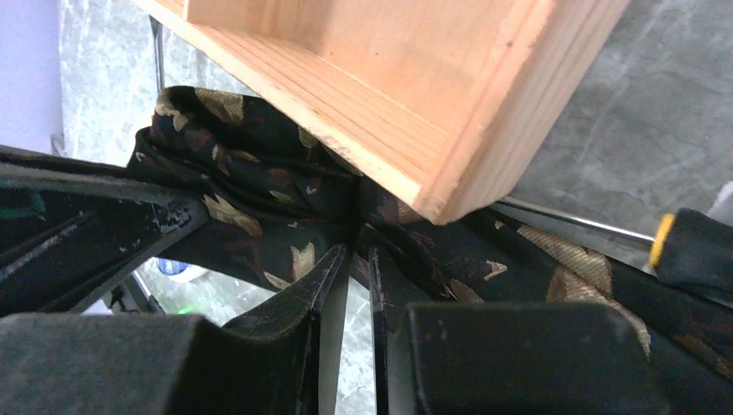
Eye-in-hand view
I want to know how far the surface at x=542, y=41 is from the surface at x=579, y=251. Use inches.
2.4
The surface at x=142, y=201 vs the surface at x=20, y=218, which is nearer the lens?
surface at x=20, y=218
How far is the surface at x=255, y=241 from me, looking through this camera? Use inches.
5.8
